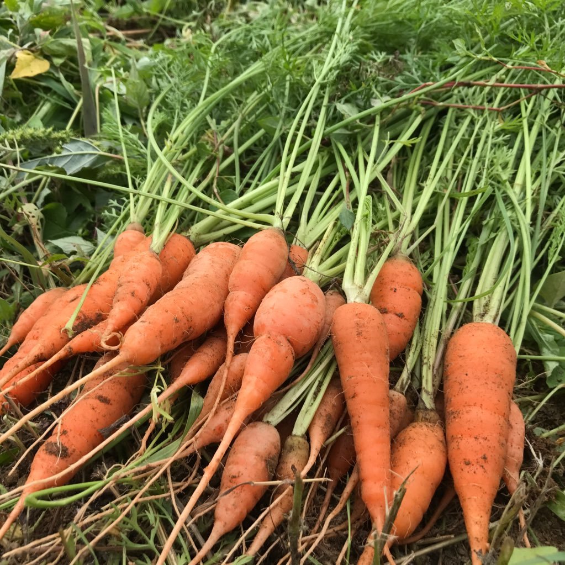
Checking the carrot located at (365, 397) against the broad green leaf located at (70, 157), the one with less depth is the carrot.
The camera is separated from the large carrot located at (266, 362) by 0.517 m.
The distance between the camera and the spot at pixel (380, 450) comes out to 0.496 m.
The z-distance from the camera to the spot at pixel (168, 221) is 0.616 m.
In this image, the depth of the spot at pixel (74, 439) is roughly 0.512 m.
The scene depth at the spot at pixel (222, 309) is 0.575 m.
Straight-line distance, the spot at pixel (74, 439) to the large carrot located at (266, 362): 0.139 m.
